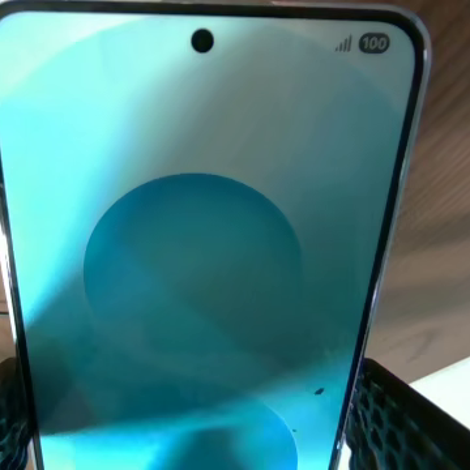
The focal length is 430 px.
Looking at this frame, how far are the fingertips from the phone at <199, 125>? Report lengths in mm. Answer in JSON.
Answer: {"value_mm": 58}
